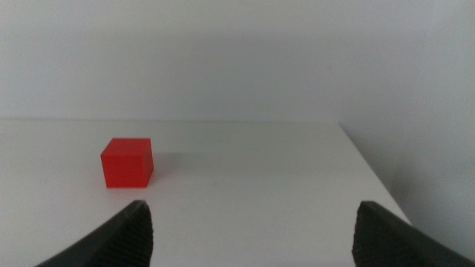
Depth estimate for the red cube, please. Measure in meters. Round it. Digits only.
0.43
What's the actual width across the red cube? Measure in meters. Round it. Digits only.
0.07
